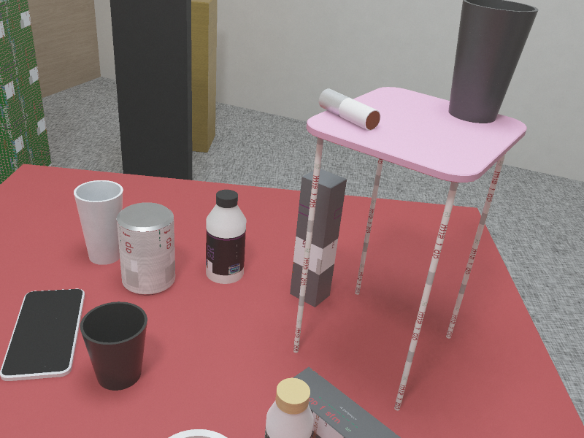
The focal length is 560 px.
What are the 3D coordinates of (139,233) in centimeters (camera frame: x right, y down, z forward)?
(-19.6, 1.9, 71.9)

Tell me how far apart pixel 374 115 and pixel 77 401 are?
438mm

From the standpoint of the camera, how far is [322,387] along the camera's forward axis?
606 millimetres

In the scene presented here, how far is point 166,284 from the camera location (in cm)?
77.7

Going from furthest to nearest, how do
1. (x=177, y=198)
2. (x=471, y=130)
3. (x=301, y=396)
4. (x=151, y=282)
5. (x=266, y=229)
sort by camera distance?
1. (x=177, y=198)
2. (x=266, y=229)
3. (x=151, y=282)
4. (x=471, y=130)
5. (x=301, y=396)

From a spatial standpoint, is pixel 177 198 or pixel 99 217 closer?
pixel 99 217

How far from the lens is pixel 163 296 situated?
0.776m

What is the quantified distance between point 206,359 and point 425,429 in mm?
265

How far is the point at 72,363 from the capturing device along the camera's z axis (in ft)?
2.143

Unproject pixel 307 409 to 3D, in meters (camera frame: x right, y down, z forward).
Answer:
(0.014, 0.170, 0.501)

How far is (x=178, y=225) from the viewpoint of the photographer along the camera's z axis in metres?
0.937

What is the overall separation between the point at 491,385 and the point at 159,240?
0.454 m

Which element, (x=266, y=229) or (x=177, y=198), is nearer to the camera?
(x=266, y=229)

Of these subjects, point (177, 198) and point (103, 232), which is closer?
point (103, 232)

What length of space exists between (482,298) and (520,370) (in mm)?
143

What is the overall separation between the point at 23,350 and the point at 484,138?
565 millimetres

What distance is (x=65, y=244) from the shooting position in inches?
34.02

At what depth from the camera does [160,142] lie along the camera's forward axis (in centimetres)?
206.0

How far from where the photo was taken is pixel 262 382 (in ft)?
2.151

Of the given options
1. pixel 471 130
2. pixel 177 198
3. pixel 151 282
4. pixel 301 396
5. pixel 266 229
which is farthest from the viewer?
pixel 177 198

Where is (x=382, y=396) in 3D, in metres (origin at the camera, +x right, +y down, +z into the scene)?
(0.106, 0.206, 0.653)

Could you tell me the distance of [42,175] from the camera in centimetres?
105.0

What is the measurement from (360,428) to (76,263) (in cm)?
48.7
